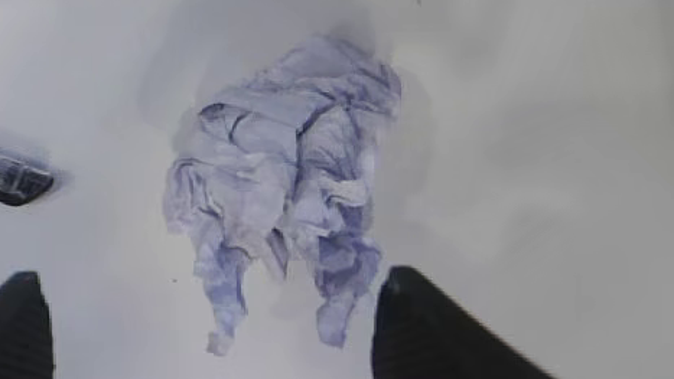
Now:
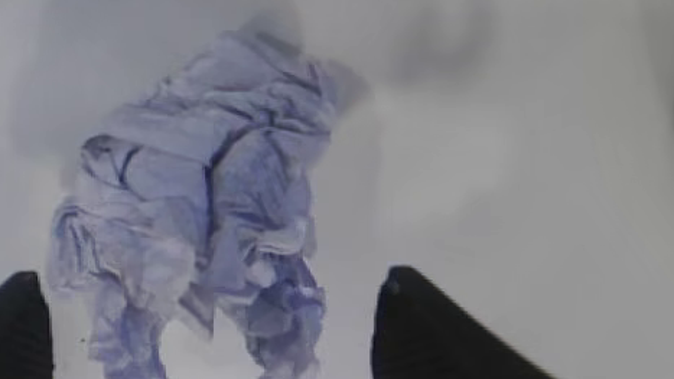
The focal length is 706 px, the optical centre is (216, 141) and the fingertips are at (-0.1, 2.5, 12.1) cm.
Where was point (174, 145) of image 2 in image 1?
[275, 113]
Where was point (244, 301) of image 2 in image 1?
[323, 232]
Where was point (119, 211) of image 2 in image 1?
[227, 160]
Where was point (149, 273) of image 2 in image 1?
[247, 209]
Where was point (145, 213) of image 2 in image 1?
[247, 163]
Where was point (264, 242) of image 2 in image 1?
[339, 193]
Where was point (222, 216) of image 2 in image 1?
[308, 170]
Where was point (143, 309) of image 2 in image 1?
[234, 247]
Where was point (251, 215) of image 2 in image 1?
[331, 170]
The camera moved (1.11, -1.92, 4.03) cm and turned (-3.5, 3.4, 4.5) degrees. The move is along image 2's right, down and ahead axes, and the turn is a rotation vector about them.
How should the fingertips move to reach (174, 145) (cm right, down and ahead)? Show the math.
Match in image 1: (275, 113)
Lens distortion: small
With the camera's turn undone = (275, 113) rotated by (3.5, -3.4, -4.5) degrees = (229, 67)
Disparity in y = 67 − 145 = -78 px
Pixels from centre = 67 − 141 = -74 px
Depth = (focal length × move down − pixels from centre × move ahead) / disparity = (706 × (-1.92) − (-74) × 4.03) / (-78) = (-1355.52 − (-298.22)) / (-78) = -1057.3 / (-78) = 13.6 cm
Right of the camera = (x − centre x) × depth / focal length = (174 − 216) × 13.6 / 706 = -0.8 cm
Down from the camera = (y − centre y) × depth / focal length = (145 − 141) × 13.6 / 706 = 0.1 cm
Offset = (right, down, depth) − fingertips = (-0.8, 0.1, 13.6) − (-0.1, 2.5, 12.1) = (-0.7, -2.4, 1.5) cm
Between the fingers? no
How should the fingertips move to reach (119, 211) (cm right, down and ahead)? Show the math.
Match in image 1: (227, 160)
Lens distortion: small
With the camera's turn undone = (227, 160) rotated by (3.5, -3.4, -4.5) degrees = (185, 118)
Disparity in y = 118 − 211 = -93 px
Pixels from centre = 118 − 141 = -23 px
Depth = (focal length × move down − pixels from centre × move ahead) / disparity = (706 × (-1.92) − (-23) × 4.03) / (-93) = (-1355.52 − (-92.69)) / (-93) = -1262.83 / (-93) = 13.6 cm
Right of the camera = (x − centre x) × depth / focal length = (119 − 216) × 13.6 / 706 = -1.9 cm
Down from the camera = (y − centre y) × depth / focal length = (211 − 141) × 13.6 / 706 = 1.3 cm
Offset = (right, down, depth) − fingertips = (-1.9, 1.3, 13.6) − (-0.1, 2.5, 12.1) = (-1.8, -1.2, 1.5) cm
Between the fingers? no
